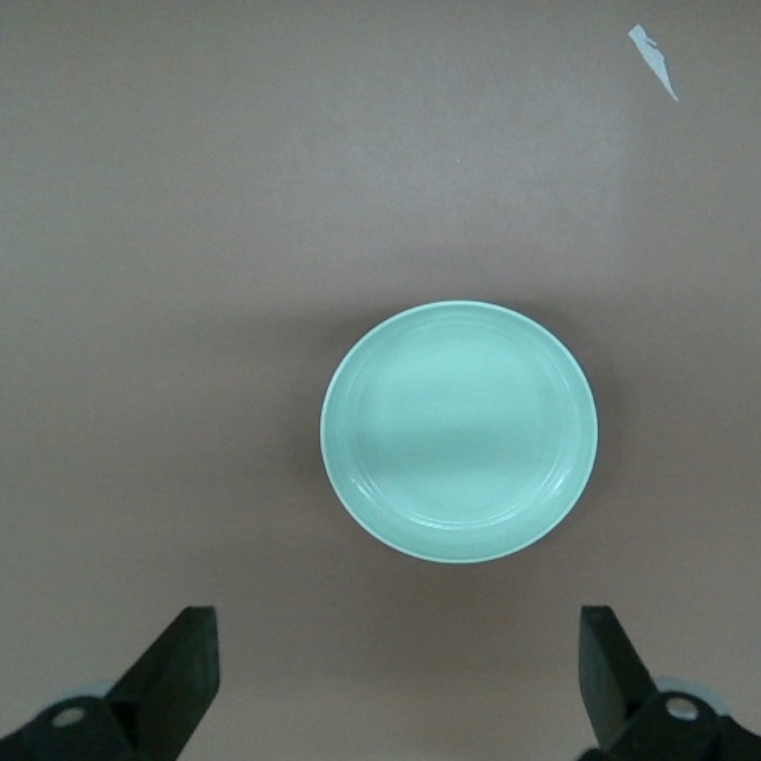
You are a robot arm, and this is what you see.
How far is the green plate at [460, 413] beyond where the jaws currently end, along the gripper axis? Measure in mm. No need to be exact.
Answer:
approx. 295 millimetres
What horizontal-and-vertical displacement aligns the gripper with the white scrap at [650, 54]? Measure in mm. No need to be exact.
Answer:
right 148 millimetres / up 258 millimetres
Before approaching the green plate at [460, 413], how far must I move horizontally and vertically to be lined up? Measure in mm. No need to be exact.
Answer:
right 25 millimetres / up 17 millimetres
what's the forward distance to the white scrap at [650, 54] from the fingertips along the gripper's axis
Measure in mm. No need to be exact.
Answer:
approx. 259 millimetres
